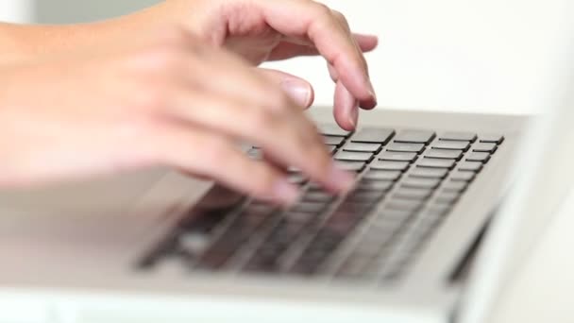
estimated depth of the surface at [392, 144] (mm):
804
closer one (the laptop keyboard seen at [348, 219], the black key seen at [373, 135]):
laptop keyboard
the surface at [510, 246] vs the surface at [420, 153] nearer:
surface at [510, 246]
